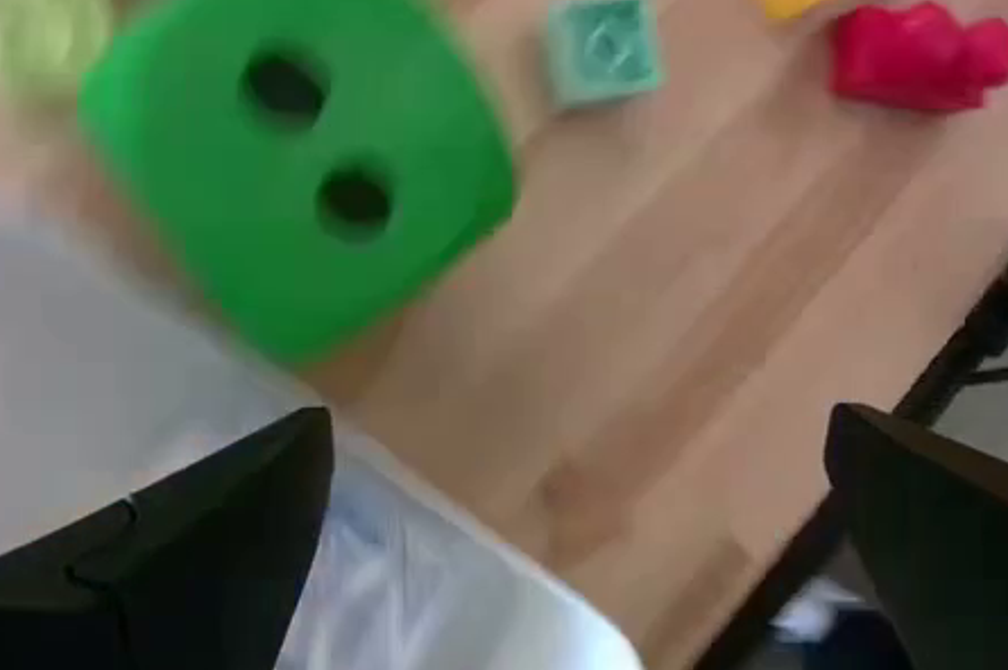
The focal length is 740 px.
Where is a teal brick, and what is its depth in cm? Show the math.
Position in the image: (596, 46)
Endpoints: (544, 57), (657, 43)
Size in the image = sqrt((657 - 544)**2 + (57 - 43)**2) = 114 px
Real size ~ 3.8 cm
Depth = focal length * real size / size in the image = 740 * 3.8 / 114 = 24.7 cm
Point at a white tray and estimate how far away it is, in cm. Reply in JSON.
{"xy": [37, 413], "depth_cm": 20.7}
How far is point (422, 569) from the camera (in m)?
0.23
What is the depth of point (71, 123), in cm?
20.7
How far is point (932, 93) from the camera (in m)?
0.28
